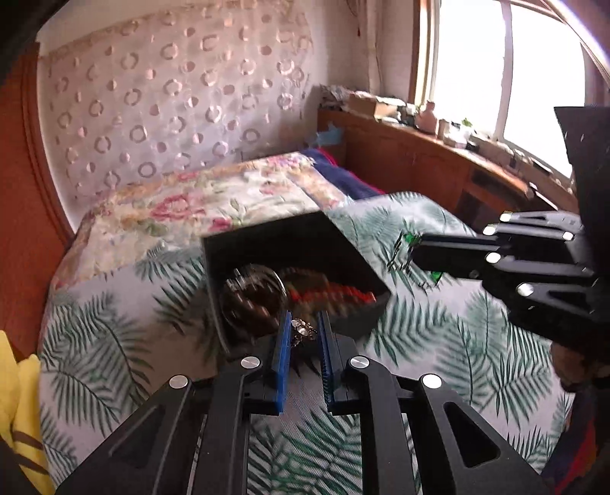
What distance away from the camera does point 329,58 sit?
1.566 metres

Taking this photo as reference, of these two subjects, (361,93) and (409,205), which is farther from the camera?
(361,93)

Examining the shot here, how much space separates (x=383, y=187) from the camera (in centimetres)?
158.7

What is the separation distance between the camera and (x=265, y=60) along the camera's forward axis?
137.1 cm

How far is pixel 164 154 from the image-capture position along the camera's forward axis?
150.7cm

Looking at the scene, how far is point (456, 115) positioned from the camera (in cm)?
120.7

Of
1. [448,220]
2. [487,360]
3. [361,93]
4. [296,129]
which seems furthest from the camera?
[296,129]

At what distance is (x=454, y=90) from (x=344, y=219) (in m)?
1.820

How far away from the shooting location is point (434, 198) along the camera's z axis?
4.063 feet

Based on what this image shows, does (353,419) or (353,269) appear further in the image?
(353,269)

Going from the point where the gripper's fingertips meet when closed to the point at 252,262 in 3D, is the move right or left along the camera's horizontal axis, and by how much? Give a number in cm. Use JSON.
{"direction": "left", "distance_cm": 5.4}

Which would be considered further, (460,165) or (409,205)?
(460,165)

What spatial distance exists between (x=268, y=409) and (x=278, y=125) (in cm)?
214.7

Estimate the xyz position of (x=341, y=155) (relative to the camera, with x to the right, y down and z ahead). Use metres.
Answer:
(0.303, -0.847, 1.771)

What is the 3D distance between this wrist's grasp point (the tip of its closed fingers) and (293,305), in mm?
56

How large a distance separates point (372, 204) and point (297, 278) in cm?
21.1

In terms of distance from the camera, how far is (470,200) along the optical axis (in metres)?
1.057

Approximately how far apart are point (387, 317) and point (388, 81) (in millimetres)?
2165

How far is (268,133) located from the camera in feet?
6.004

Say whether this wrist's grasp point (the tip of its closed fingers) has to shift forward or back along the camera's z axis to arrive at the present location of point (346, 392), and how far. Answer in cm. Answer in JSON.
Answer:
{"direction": "back", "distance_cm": 6.2}

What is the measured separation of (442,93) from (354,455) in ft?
6.991

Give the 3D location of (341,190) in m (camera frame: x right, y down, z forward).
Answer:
(0.171, -0.319, 1.040)

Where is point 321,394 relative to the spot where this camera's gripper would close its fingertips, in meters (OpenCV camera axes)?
(0.013, 0.071, 0.031)

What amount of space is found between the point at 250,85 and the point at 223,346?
2032 millimetres

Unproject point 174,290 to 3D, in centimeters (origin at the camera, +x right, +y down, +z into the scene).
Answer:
(-14.5, 3.4, 23.1)

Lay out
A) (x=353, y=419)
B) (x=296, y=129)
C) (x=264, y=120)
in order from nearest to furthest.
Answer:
(x=353, y=419) → (x=264, y=120) → (x=296, y=129)

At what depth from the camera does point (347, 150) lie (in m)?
1.765
